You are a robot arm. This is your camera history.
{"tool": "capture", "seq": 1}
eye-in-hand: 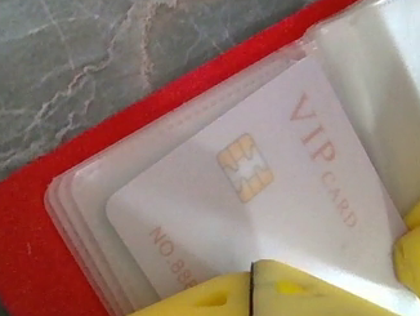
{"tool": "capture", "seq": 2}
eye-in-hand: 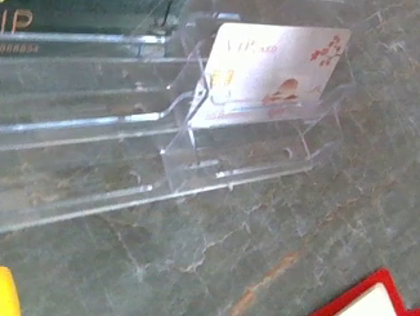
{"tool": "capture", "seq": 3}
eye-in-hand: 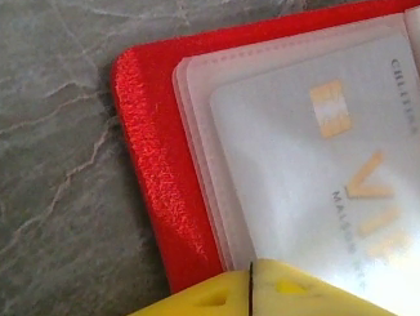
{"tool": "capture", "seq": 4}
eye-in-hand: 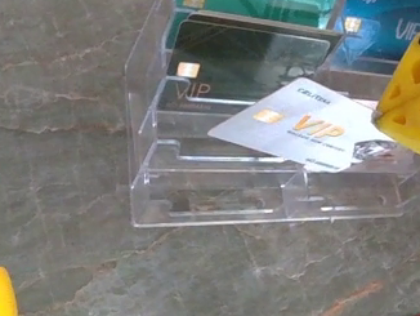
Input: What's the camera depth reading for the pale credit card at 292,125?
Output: Roughly 224 millimeters.
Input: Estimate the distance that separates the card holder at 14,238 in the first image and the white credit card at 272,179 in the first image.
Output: Roughly 48 millimeters.
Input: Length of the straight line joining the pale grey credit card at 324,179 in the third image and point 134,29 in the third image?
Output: Roughly 48 millimeters.
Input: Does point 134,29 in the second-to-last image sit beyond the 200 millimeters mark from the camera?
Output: Nope.
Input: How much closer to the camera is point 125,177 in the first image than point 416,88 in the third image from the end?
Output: 309 millimeters.
